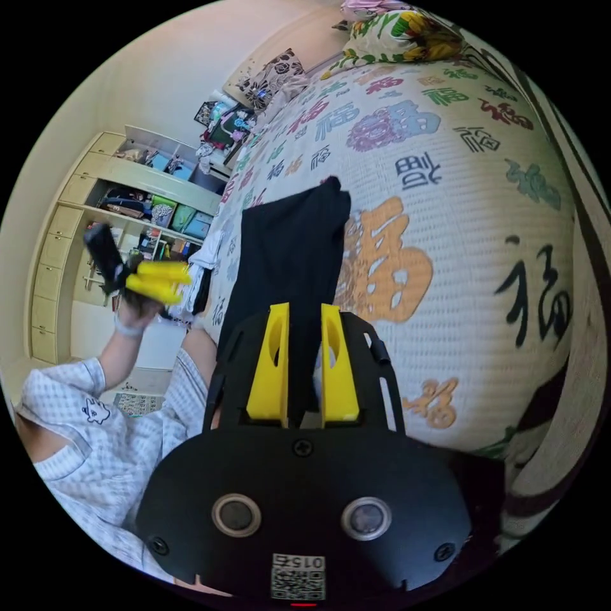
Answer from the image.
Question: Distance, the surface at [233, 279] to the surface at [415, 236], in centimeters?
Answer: Roughly 46.6 cm.

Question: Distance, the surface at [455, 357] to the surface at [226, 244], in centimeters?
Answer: Roughly 71.7 cm.

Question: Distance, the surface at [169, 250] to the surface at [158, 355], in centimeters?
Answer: Roughly 167.5 cm.

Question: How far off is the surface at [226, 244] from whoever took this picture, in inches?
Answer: Roughly 24.3 in.

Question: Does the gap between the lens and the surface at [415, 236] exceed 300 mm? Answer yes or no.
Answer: No.

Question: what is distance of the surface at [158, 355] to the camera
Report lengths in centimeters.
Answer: Roughly 229.0 cm.

